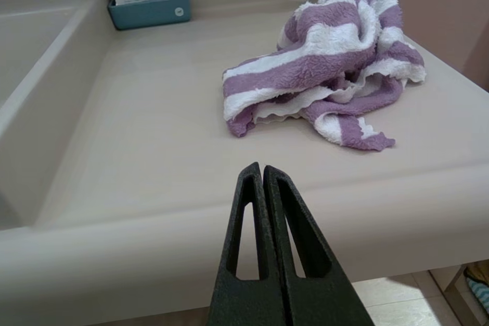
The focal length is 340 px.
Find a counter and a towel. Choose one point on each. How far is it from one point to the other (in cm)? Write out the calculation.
Counter: at (156, 130), depth: about 28.8 cm
Towel: at (322, 68), depth: about 25.8 cm
Offset in the image plane: about 14.2 cm
Depth offset = 28.8 - 25.8 = 3.0 cm
Distance = sqrt(offset in the image plane^2 + depth offset^2) = sqrt(14.2^2 + 3.0^2) = 14.5 cm
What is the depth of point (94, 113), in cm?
31.5
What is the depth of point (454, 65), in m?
0.531
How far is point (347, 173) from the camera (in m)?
0.237
